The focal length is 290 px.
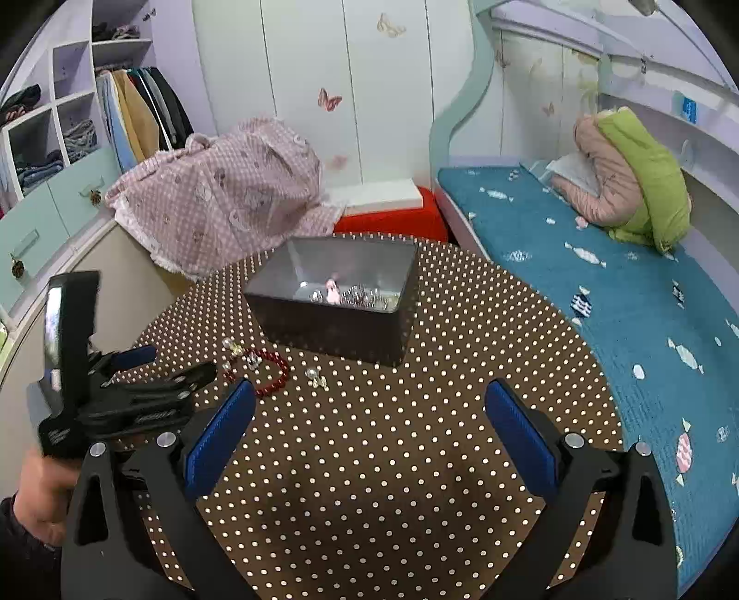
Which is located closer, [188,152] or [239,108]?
[188,152]

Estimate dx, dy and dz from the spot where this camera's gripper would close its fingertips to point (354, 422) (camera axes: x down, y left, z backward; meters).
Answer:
(0.058, 0.012, -0.079)

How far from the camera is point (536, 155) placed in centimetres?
130.0

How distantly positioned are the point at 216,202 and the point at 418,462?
0.83 metres

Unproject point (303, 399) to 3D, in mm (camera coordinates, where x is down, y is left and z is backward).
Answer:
(84, 56, -228)

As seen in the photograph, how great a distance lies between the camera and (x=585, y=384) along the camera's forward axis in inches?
7.55

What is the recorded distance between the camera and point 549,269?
725mm

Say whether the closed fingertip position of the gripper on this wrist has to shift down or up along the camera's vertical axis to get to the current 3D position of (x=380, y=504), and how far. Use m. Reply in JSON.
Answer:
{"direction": "down", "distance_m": 0.101}

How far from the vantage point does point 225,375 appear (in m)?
0.25

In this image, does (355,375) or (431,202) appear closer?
(355,375)

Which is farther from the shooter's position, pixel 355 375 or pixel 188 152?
pixel 188 152

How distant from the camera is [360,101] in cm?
115.6

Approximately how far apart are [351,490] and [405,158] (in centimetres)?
151.1

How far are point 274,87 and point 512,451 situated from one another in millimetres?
1568

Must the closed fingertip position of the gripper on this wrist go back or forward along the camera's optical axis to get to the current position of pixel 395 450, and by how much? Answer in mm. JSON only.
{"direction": "forward", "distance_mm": 57}

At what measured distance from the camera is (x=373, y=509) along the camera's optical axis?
0.15m

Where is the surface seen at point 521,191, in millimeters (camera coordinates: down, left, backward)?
(-512, -712, -1127)

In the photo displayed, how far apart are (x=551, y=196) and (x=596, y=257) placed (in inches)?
19.53

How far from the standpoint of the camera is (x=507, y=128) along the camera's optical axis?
3.978 ft

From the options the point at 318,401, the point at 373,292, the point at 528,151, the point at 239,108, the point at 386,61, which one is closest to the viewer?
the point at 318,401

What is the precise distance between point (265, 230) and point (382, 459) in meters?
1.01

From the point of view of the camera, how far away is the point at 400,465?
6.97 inches

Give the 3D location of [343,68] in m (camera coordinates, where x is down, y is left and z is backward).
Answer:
(-1.118, 0.122, -1.028)

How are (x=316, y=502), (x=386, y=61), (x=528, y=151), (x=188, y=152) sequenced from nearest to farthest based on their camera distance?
1. (x=316, y=502)
2. (x=188, y=152)
3. (x=386, y=61)
4. (x=528, y=151)

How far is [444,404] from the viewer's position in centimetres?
20.9

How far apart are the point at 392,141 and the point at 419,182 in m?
0.28

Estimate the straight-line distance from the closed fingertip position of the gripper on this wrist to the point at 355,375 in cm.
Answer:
11.6
